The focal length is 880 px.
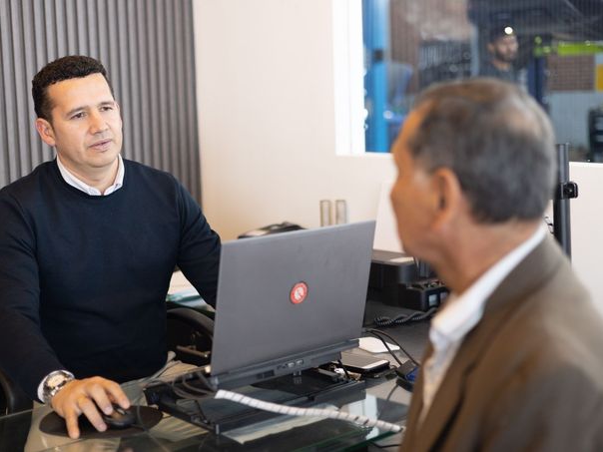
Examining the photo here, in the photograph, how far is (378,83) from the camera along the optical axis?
3.52 meters

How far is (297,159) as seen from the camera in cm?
363

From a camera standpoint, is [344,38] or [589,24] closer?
[589,24]

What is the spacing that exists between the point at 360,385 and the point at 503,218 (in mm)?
998

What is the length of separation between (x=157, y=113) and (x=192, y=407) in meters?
2.41

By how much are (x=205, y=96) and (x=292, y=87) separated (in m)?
0.60

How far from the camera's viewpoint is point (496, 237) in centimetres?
101

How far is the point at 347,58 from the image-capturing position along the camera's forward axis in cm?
345

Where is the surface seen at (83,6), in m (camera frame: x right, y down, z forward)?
(-0.91, -0.92, 3.67)

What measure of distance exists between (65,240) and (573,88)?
1.73 m

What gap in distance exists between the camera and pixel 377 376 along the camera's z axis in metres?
2.01

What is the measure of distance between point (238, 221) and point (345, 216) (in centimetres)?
72

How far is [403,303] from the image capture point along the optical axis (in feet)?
8.77

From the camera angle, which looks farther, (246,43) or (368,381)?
(246,43)

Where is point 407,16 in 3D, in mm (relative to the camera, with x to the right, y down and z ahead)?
(417, -823, 3455)

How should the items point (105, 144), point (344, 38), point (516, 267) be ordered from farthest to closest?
point (344, 38), point (105, 144), point (516, 267)

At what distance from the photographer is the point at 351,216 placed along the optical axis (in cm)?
339

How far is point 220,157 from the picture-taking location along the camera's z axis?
4.02m

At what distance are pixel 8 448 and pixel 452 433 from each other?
1075mm

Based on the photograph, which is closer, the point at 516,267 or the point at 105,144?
the point at 516,267

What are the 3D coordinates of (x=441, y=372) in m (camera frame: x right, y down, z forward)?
(0.18, 0.18, 1.10)

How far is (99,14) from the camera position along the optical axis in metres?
3.72

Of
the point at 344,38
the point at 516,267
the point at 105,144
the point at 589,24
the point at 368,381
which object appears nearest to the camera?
the point at 516,267
